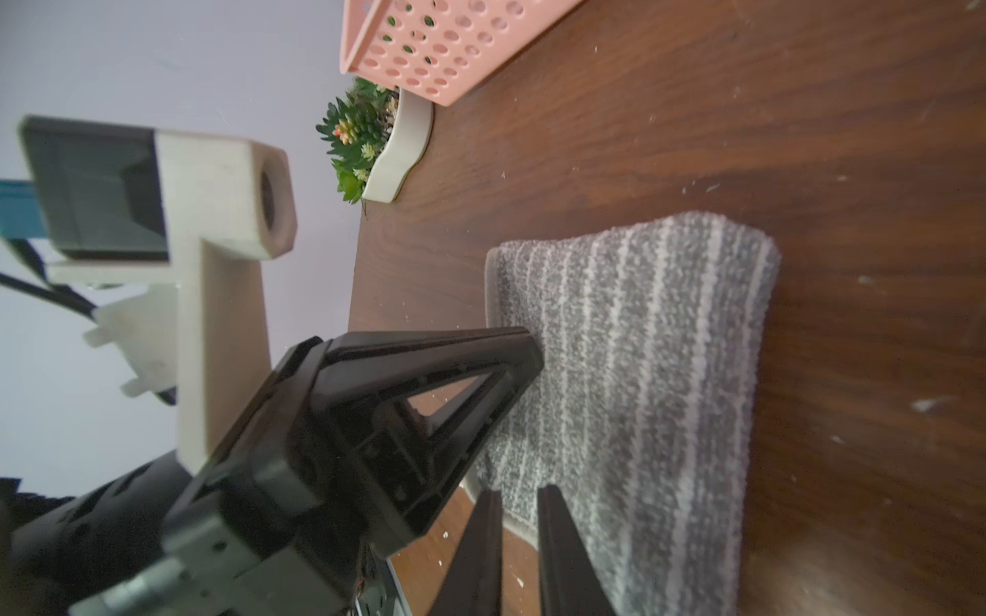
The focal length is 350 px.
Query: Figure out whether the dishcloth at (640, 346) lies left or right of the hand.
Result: Right, no doubt.
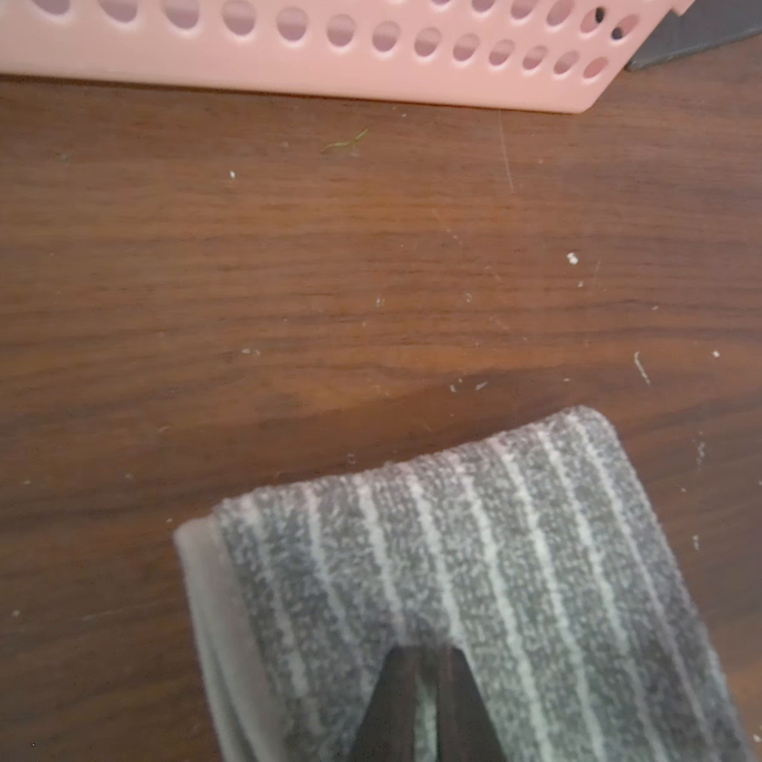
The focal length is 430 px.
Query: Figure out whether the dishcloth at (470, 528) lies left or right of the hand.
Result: Right, no doubt.
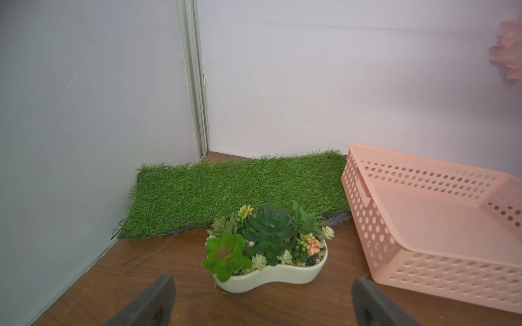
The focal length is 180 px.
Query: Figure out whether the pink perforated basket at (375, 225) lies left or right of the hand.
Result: Right, no doubt.
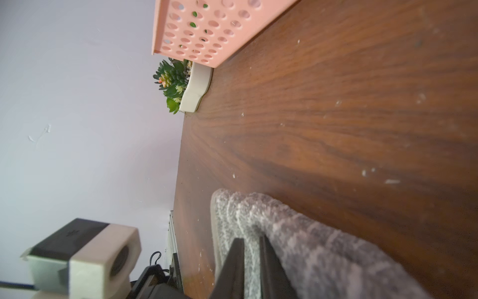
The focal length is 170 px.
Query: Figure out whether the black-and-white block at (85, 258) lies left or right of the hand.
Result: Left, no doubt.
